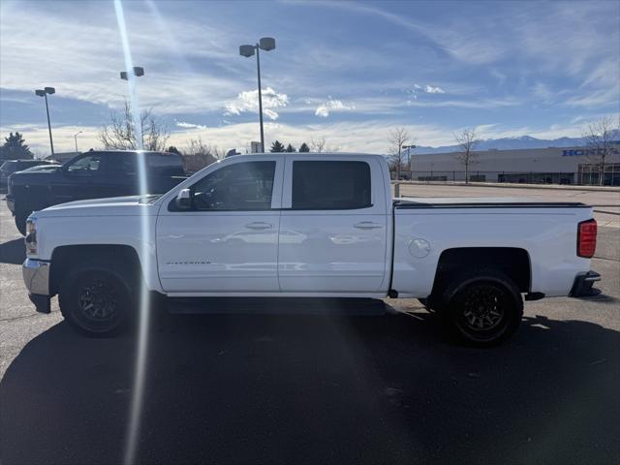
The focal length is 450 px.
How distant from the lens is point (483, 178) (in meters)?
66.5

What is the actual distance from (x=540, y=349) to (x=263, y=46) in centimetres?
1380

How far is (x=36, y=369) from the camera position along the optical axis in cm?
404

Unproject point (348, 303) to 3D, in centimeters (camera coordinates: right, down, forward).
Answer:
(39, 73, 463)

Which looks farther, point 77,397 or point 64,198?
point 64,198

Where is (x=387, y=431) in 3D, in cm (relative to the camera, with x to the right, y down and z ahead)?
(54, 140, 316)

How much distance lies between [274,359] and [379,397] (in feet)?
3.74

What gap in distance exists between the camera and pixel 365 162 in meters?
4.68

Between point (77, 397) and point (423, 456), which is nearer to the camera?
point (423, 456)

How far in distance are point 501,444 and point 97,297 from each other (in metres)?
4.01

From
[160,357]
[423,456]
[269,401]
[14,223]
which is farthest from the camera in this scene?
[14,223]

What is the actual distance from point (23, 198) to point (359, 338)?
9335mm

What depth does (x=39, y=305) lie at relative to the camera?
4.70 metres

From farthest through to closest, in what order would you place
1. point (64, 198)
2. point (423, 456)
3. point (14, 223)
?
1. point (14, 223)
2. point (64, 198)
3. point (423, 456)

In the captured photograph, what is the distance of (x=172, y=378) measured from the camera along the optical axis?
391 cm

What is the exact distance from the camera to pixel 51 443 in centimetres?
300

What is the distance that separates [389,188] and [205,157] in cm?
4410

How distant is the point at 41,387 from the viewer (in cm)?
374

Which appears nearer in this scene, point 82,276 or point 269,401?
point 269,401

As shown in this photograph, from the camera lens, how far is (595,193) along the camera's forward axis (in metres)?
30.7

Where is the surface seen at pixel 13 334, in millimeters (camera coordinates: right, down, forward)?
(-3212, 1105, 4863)

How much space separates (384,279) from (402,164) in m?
77.9

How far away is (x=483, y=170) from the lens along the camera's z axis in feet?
238
